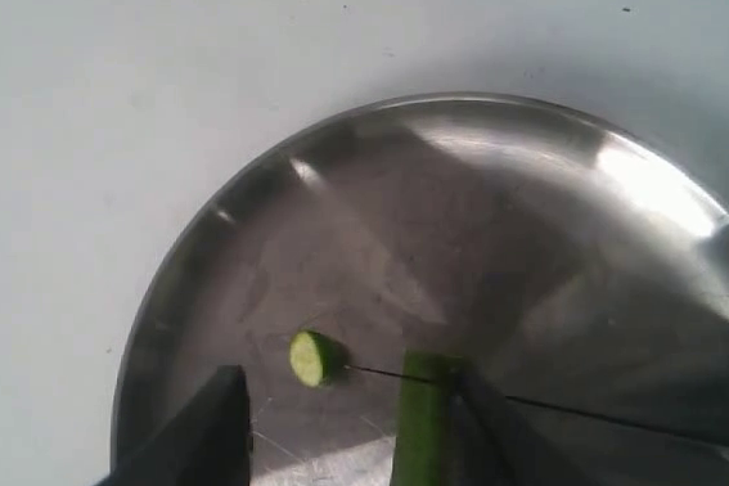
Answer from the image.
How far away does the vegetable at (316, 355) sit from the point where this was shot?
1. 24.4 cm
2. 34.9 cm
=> 1
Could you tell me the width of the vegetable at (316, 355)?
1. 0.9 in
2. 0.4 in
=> 1
